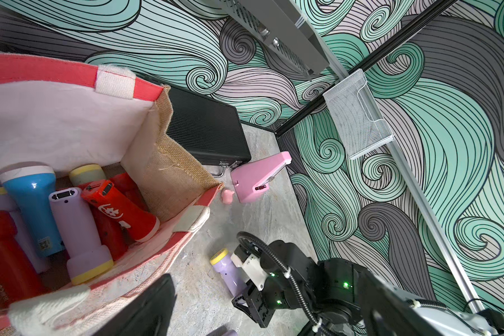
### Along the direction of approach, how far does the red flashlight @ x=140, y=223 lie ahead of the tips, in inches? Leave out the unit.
7.3

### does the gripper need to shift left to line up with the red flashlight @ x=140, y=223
yes

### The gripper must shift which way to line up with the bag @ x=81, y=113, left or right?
left

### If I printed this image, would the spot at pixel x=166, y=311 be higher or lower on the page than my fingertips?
lower

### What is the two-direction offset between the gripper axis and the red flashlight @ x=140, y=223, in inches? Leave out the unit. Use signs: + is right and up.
(-8.2, -5.0)

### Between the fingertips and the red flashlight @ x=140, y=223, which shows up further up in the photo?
the red flashlight @ x=140, y=223

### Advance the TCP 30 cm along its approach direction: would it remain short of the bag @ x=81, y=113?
no

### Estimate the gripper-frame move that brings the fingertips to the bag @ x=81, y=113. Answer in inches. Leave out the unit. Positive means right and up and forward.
(-9.6, 1.5, 7.6)

